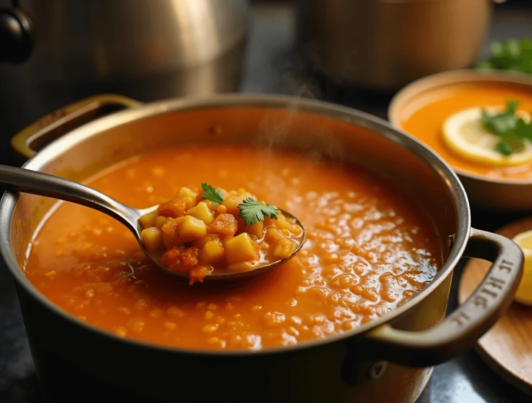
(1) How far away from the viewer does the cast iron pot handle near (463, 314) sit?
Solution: 15.8 in.
